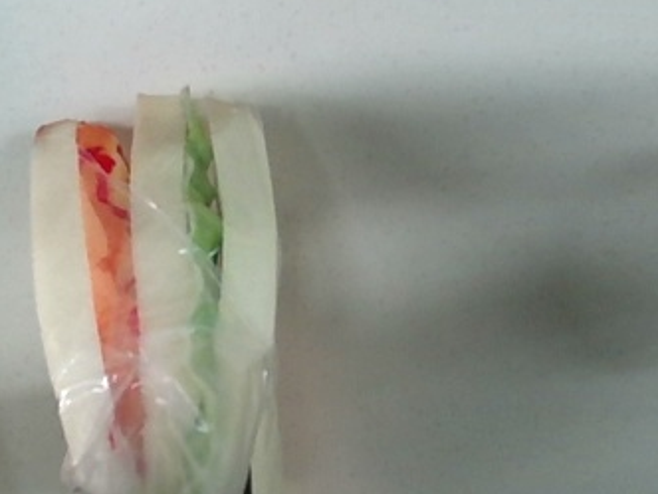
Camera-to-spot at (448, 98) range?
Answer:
18.9 centimeters
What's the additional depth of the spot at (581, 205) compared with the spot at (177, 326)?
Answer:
6.5 centimeters
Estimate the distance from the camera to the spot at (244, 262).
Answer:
14.6 centimeters
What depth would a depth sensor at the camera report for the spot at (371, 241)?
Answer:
19.9 centimeters
